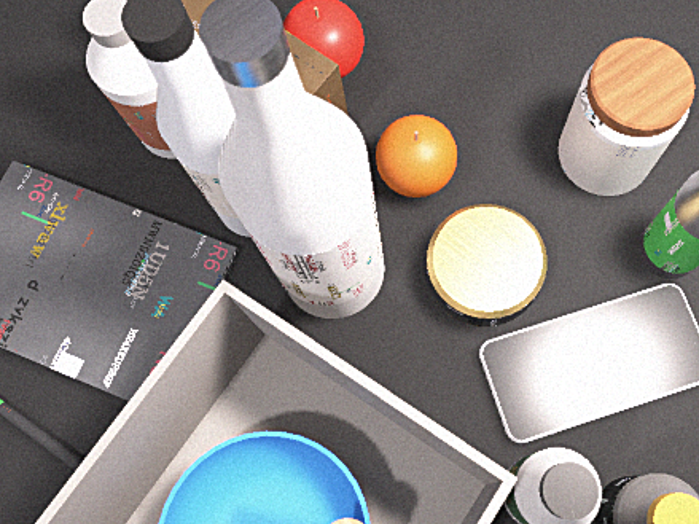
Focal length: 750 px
Determine the distance from the phone near column 596, row 362 to point column 682, row 37. Answer in centimeters. Digits only.
28.5
Of the bottle near column 652, row 520 and the bowl near column 266, row 518, which sits deeper in the scene?
bowl
Guess how far the phone near column 596, row 362 is from the lens. Answer in centimeters. Digits only.
51.5
